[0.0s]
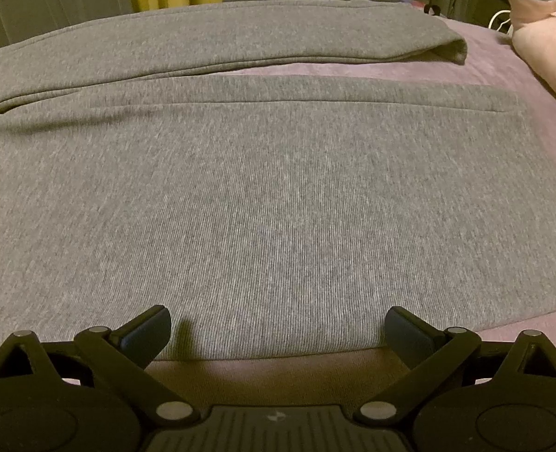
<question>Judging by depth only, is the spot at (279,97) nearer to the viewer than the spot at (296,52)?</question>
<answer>Yes</answer>
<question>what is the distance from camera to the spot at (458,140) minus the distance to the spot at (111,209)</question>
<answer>5.5 cm more distance.</answer>
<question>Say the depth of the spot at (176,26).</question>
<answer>Approximately 37.6 cm.</answer>
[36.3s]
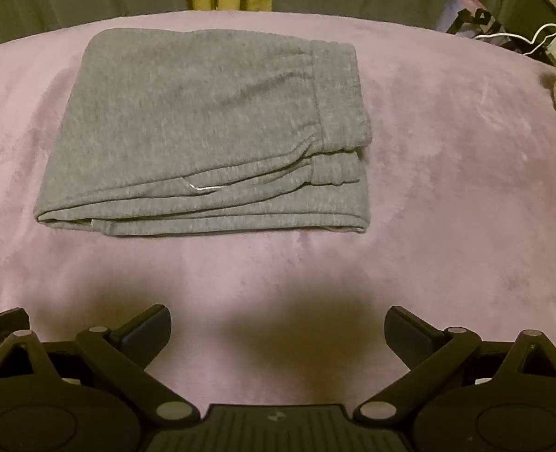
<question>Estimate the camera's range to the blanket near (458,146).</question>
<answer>About 40.3 cm.</answer>
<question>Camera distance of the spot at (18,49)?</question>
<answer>Looks like 44.7 cm.</answer>
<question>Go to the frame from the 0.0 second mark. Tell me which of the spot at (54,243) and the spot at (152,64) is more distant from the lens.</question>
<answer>The spot at (152,64) is the more distant one.</answer>
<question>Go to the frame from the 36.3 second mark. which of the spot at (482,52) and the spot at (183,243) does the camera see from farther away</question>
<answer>The spot at (482,52) is deeper.</answer>
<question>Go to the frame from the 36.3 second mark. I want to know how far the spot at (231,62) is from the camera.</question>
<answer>It's roughly 34.7 cm from the lens.</answer>
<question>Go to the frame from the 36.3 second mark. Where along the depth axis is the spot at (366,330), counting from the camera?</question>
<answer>Its depth is about 31.0 cm.</answer>
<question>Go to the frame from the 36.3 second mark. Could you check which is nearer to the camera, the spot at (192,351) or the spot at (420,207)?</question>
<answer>That would be the spot at (192,351).</answer>
